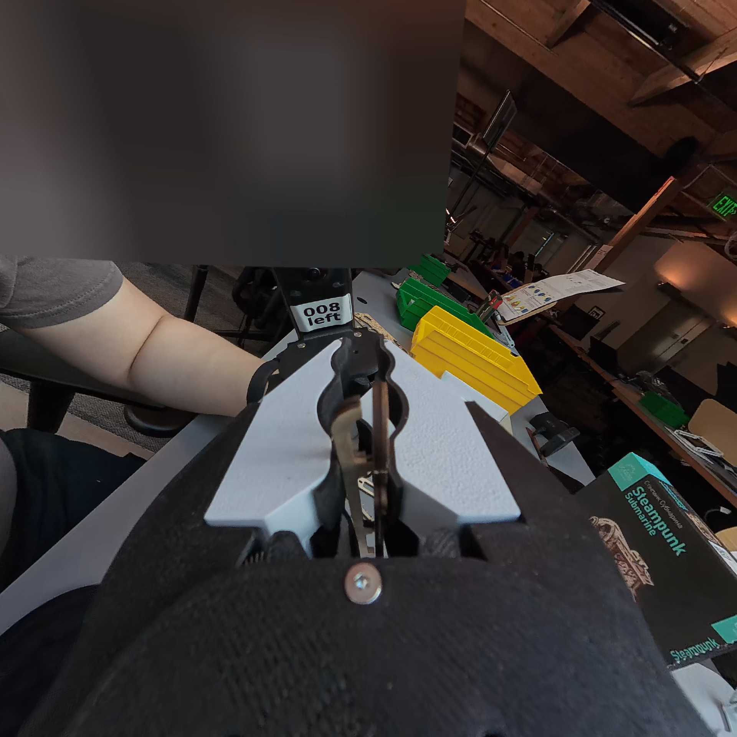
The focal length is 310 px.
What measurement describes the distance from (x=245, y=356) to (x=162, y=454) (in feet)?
0.399

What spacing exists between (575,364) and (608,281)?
1813 millimetres

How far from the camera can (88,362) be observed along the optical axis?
0.320 m

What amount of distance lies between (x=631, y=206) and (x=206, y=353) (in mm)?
6106

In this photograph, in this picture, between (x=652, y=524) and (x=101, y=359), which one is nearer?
(x=101, y=359)

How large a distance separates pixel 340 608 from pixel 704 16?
201.51 inches

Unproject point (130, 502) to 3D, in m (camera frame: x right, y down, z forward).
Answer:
(-0.191, 0.108, 0.249)

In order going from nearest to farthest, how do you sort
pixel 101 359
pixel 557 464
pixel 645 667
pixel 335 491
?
pixel 645 667 → pixel 335 491 → pixel 101 359 → pixel 557 464

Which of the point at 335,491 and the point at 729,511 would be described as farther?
the point at 729,511

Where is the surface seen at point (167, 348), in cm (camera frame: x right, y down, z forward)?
(-21.8, -2.1, 33.5)

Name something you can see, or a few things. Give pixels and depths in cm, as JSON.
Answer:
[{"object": "yellow bin", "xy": [470, 359], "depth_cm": 67.8}, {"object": "dark strip", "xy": [380, 442], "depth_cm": 8.2}]

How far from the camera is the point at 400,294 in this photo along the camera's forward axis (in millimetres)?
1006

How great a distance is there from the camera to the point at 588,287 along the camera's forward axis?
1.237 metres

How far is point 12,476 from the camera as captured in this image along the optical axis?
0.916 feet

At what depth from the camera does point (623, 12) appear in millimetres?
2647

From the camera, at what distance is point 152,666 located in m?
0.042

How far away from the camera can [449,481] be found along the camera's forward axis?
71 millimetres

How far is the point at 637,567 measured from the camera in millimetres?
338
